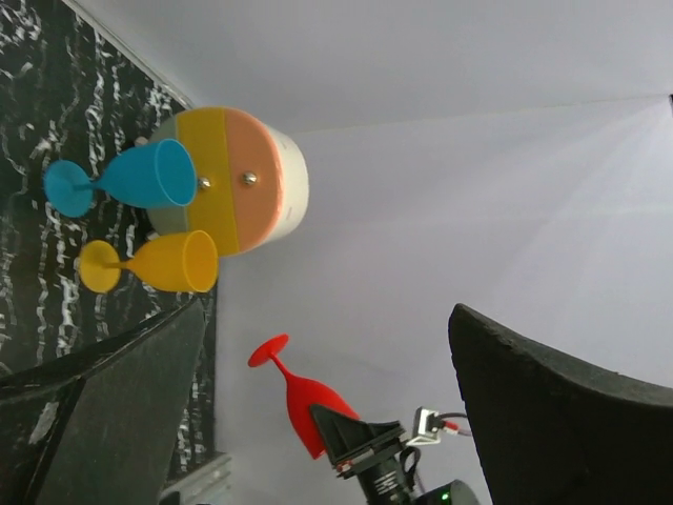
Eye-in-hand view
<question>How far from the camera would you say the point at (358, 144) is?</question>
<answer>38.1 inches.</answer>
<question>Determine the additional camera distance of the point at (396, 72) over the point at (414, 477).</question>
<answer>10.2 inches.</answer>
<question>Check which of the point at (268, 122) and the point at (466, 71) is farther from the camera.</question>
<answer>The point at (268, 122).</answer>
